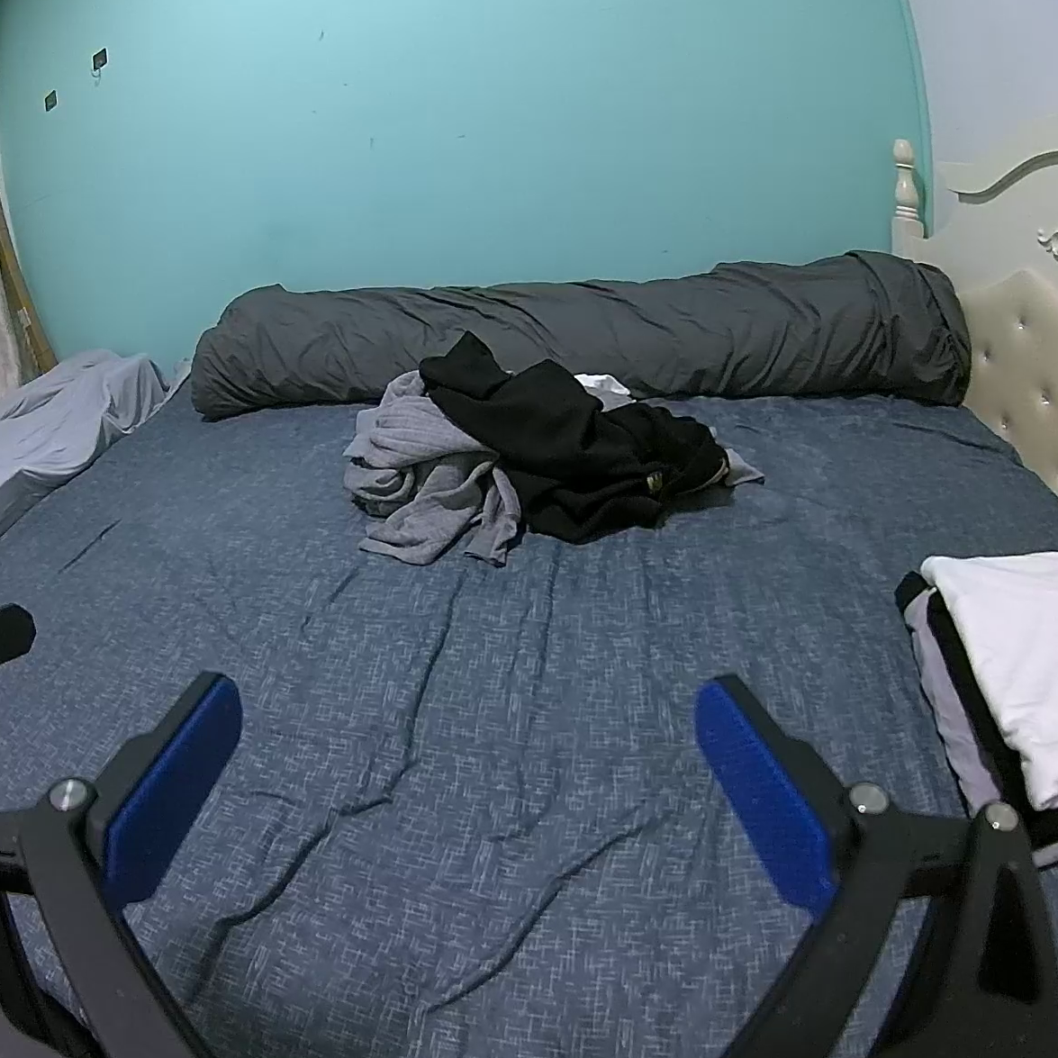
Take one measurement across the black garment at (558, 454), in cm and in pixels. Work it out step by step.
Physical size: about 19.6 cm
Opposite edges: (528, 528), (585, 390)
Apparent size = sqrt((585 - 528)^2 + (528 - 390)^2) = 149 px
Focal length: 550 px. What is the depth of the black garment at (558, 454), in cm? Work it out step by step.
Depth = focal length * physical size / apparent size = 550 * 19.6 / 149 = 72.3 cm
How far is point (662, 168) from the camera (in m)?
0.945
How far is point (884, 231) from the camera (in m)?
0.843
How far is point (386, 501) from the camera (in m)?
0.737
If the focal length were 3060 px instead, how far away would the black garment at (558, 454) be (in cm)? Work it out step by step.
Depth = focal length * physical size / apparent size = 3060 * 19.6 / 149 = 402.5 cm
